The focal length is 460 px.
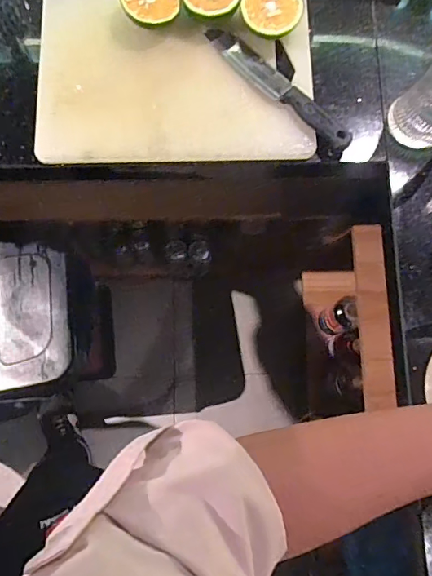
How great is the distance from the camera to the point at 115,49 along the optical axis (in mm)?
579

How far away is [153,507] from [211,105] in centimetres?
49.7

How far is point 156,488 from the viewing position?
0.216m

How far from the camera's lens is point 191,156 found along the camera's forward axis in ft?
1.858

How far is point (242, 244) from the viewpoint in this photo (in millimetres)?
1246

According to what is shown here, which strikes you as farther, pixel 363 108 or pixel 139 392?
pixel 139 392

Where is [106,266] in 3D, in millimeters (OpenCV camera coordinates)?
(-289, -57, 1220)

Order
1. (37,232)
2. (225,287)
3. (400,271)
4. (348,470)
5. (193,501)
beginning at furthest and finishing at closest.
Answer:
(225,287) → (37,232) → (400,271) → (348,470) → (193,501)

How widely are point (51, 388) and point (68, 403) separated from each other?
0.187ft

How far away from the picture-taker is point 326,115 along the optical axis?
55.3cm

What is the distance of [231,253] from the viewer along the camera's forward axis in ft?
4.128

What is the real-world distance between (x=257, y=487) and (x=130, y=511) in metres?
0.065

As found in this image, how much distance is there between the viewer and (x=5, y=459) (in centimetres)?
119.4

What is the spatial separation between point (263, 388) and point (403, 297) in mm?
764

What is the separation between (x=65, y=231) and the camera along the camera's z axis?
3.842 feet

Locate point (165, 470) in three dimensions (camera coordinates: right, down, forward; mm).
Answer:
(-25, 90, 228)

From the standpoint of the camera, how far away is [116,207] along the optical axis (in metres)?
1.193

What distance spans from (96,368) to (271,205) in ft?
2.044

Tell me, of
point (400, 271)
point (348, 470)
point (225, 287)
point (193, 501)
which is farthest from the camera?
point (225, 287)

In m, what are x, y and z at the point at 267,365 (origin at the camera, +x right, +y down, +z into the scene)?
(0.141, 0.210, 1.262)

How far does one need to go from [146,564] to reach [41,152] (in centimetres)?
50.0

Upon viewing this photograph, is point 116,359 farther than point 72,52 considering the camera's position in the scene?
Yes

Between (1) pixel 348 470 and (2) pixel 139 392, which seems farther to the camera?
(2) pixel 139 392
